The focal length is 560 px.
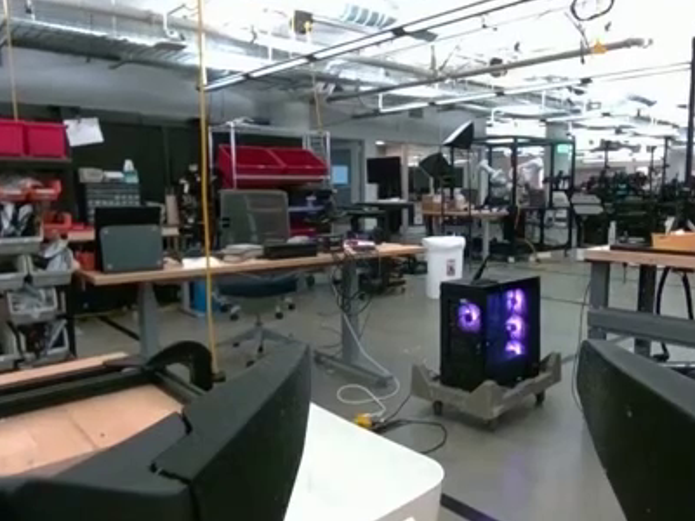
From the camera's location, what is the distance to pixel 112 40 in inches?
165.86

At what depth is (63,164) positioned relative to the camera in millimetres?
1798

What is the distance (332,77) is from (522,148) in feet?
5.878

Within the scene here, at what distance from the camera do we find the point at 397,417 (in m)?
2.460

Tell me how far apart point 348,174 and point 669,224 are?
3.151 metres

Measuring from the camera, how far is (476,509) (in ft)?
5.740

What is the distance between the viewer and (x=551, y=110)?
4991 millimetres

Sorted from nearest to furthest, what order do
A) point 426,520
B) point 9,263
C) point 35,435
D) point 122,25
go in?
point 426,520 < point 35,435 < point 9,263 < point 122,25

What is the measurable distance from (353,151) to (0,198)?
3.586 m

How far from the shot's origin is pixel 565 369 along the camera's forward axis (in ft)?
9.659

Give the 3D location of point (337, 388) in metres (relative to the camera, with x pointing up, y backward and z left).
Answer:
(-0.640, -2.828, 0.042)

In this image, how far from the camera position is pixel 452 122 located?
17.099 ft

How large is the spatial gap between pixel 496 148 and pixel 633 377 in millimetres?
5171

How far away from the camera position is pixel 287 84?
5.037 meters

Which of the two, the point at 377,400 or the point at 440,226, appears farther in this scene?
the point at 440,226

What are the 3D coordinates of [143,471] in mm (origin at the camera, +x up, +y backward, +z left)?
(-22, -60, 21)

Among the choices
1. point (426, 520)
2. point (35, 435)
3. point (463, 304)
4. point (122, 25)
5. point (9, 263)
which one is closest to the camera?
point (426, 520)

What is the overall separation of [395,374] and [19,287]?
182.6cm

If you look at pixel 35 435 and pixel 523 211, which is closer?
pixel 35 435

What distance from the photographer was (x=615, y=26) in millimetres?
4391

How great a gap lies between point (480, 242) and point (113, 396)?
4.415 metres

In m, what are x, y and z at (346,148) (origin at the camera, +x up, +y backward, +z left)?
(0.995, -5.030, -0.004)

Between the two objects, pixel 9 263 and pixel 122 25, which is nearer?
pixel 9 263
